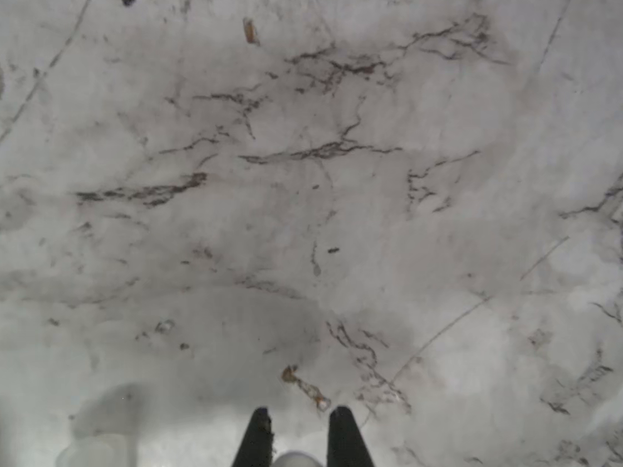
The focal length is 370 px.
**Question:** Verify: the surface at (566, 221) has smaller depth from the camera than the surface at (54, 402).
**Answer:** no

**Question:** Verify: the surface at (121, 437) has smaller depth from the camera than the surface at (597, 227).
**Answer:** yes

**Question:** What depth does the camera see the surface at (246, 332) at?
**Answer:** approx. 104 millimetres

**Question:** How far do you reckon the surface at (597, 227) is from the surface at (54, 402)?
**Answer:** approx. 178 millimetres

